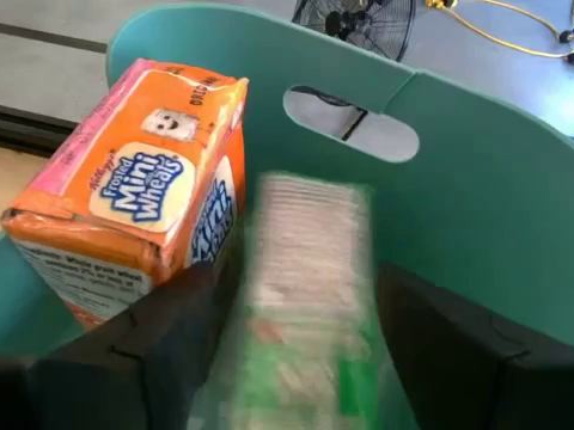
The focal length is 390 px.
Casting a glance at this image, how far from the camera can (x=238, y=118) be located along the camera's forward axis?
0.117 meters

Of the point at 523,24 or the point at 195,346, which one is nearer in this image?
the point at 195,346

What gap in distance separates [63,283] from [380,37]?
140.5 cm

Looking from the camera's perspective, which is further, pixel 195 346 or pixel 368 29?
pixel 368 29

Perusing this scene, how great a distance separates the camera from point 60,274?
0.313ft

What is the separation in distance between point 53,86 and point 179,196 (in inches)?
69.37

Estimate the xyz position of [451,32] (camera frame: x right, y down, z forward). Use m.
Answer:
(0.877, -0.977, 2.124)

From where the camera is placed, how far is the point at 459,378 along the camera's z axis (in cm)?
7.2

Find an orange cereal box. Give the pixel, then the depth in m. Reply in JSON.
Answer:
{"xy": [138, 227], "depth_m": 0.086}

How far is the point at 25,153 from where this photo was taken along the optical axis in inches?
9.80

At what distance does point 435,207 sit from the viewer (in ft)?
0.545

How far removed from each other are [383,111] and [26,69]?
1875 millimetres

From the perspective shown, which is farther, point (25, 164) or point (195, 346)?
point (25, 164)

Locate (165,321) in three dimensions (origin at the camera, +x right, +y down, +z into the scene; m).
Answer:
(-0.022, 0.019, 0.069)

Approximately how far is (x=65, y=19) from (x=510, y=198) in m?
2.187

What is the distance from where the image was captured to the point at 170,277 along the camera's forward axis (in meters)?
0.090

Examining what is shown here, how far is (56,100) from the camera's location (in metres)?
1.462

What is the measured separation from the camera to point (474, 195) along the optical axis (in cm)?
15.4
